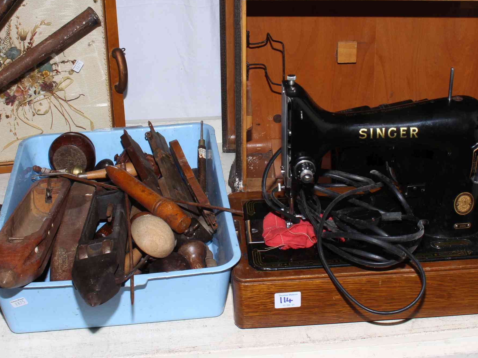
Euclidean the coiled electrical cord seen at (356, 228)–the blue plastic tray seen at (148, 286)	31 cm
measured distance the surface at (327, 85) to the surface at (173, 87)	32 cm
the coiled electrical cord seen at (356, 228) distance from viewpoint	135 cm
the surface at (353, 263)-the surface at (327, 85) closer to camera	The surface at (353, 263)
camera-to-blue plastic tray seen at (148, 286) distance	129 cm
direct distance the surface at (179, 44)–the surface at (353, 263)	67 cm
